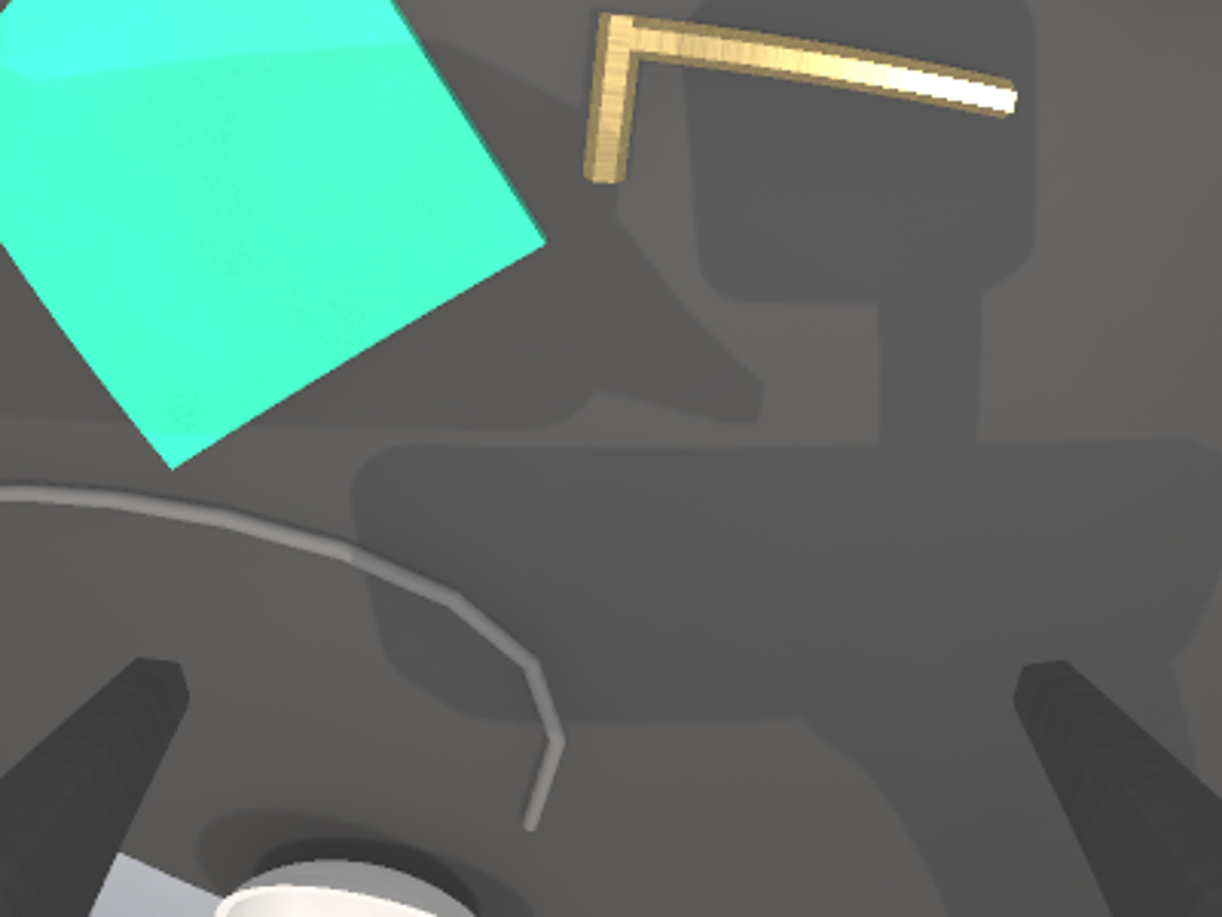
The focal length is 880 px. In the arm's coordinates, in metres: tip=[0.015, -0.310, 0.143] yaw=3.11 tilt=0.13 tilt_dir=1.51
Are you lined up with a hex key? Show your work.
Hex key: at (759, 59)
Going straight down, the gripper lands at: (603, 438)
Gap right in the image ≈ 0.020 m
Gap up in the image ≈ 0.061 m
Image right, in the arm's axes = (cos(yaw), sin(yaw)) = (cos(3.11), sin(3.11)) = (-1.000, 0.032)
Image up, in the arm's axes = (-sin(yaw), cos(yaw)) = (-0.032, -1.000)
Move = gap right * image right + gap up * image up = 0.020 * (-1.000, 0.032) + 0.061 * (-0.032, -1.000) = (-0.022, -0.060) m
New position = tip + move = (0.015, -0.310) + (-0.022, -0.060) = (-0.007, -0.370) m
Distance to move = sqrt((-0.022)^2 + (-0.060)^2) = 0.064 m
Lined up (within 0.02 m)? 0.064 >= 0.02, so no
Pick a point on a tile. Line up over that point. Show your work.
Tile: at (224, 142)
Going straight down, the gripper lands at: (603, 438)
Gap right in the image ≈ -0.056 m
Gap up in the image ≈ 0.050 m
Image right, in the arm's axes = (cos(yaw), sin(yaw)) = (cos(3.11), sin(3.11)) = (-1.000, 0.032)
Image up, in the arm's axes = (-sin(yaw), cos(yaw)) = (-0.032, -1.000)
Move = gap right * image right + gap up * image up = -0.056 * (-1.000, 0.032) + 0.050 * (-0.032, -1.000) = (0.054, -0.052) m
New position = tip + move = (0.015, -0.310) + (0.054, -0.052) = (0.069, -0.362) m
Distance to move = sqrt(0.054^2 + (-0.052)^2) = 0.075 m
Lined up before moving (within 0.02 m)? 0.075 >= 0.02, so no
